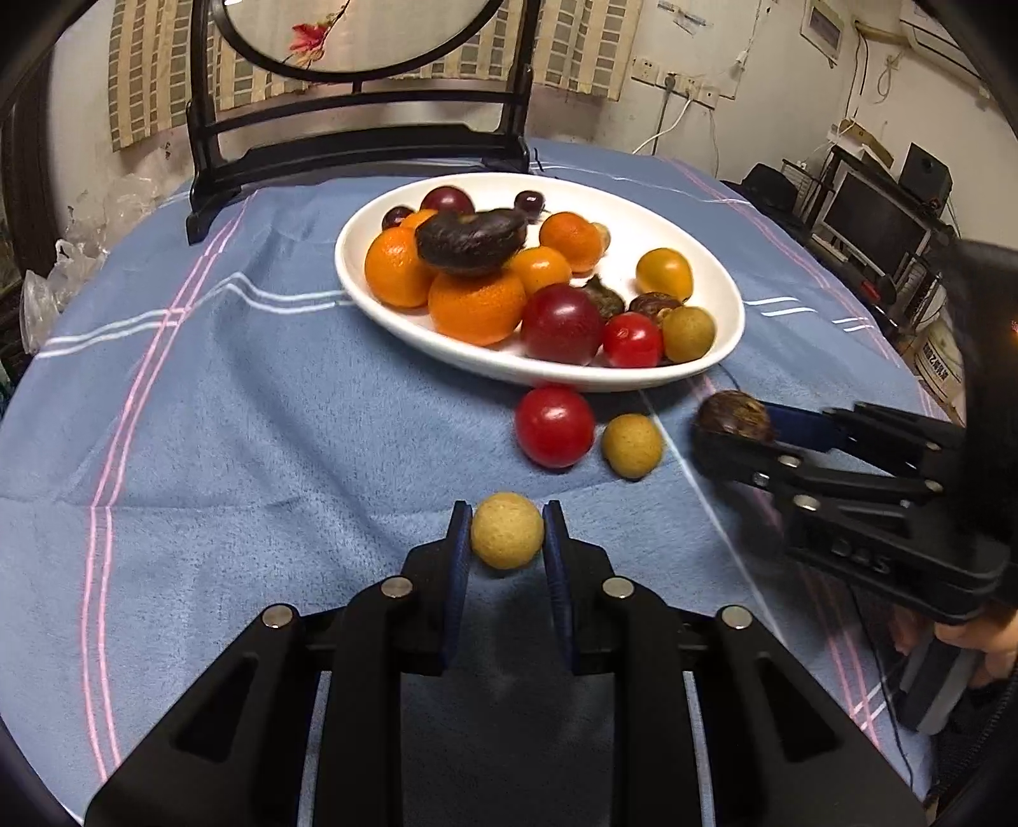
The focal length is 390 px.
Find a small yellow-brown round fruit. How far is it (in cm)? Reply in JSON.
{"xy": [507, 529], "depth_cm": 10.8}
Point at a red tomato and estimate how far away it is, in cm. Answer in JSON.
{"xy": [553, 417], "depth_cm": 14.3}
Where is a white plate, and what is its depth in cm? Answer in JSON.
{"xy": [637, 231], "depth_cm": 28.3}
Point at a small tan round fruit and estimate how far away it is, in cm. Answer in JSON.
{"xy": [687, 328], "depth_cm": 15.6}
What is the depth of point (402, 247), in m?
0.174
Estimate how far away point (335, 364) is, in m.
0.177
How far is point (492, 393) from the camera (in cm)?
17.7
